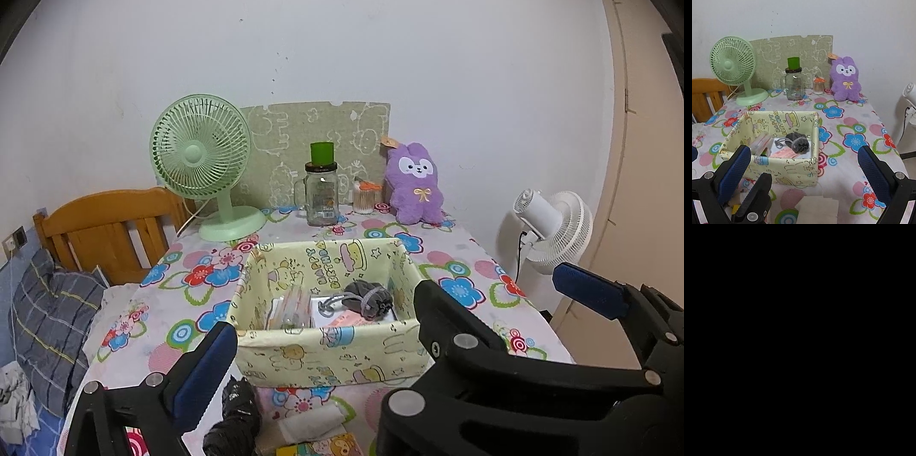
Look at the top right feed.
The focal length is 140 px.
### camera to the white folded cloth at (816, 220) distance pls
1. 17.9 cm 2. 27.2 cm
1

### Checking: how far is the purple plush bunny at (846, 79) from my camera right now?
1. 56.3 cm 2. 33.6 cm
1

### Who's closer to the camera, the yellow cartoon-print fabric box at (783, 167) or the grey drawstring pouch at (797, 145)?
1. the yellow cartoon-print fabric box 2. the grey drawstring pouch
1

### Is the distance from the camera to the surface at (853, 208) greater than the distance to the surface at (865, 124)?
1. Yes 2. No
2

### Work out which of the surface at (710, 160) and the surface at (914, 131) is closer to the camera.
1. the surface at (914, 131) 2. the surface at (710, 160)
2

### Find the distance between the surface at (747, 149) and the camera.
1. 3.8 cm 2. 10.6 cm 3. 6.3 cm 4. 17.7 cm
2

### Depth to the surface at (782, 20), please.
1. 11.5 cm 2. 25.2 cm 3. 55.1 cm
3

